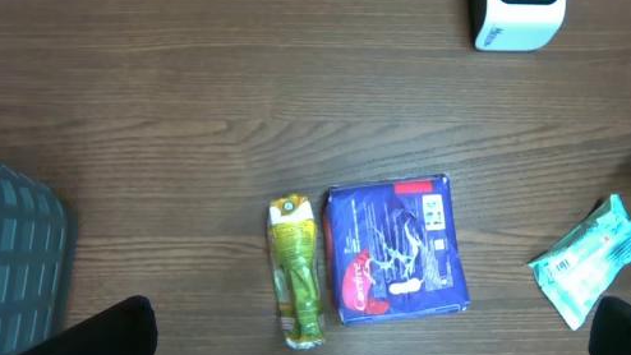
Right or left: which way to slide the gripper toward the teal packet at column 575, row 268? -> right
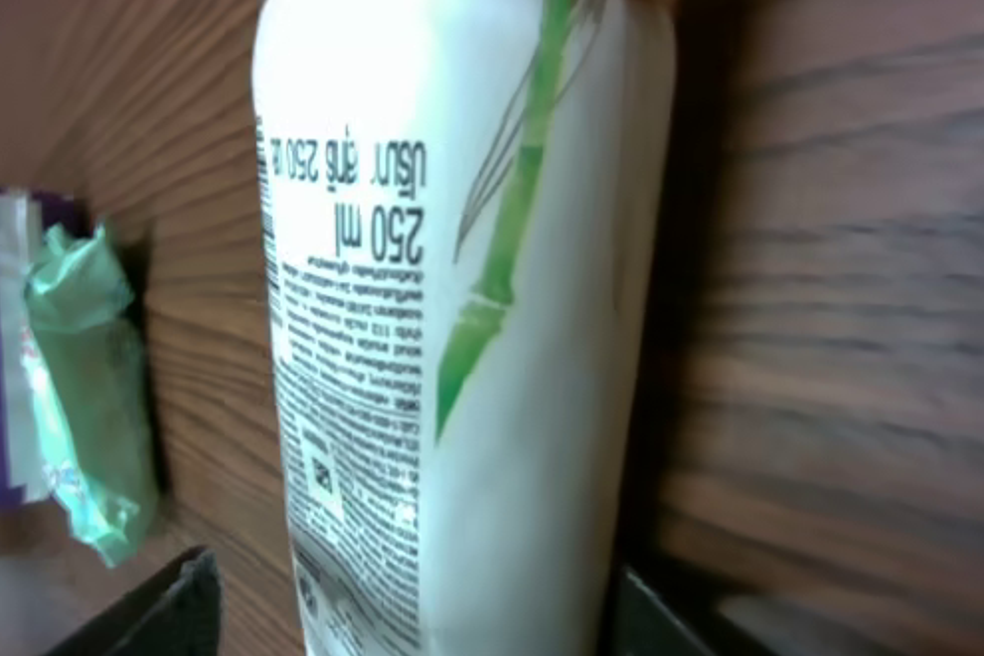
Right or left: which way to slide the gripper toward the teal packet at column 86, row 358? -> left
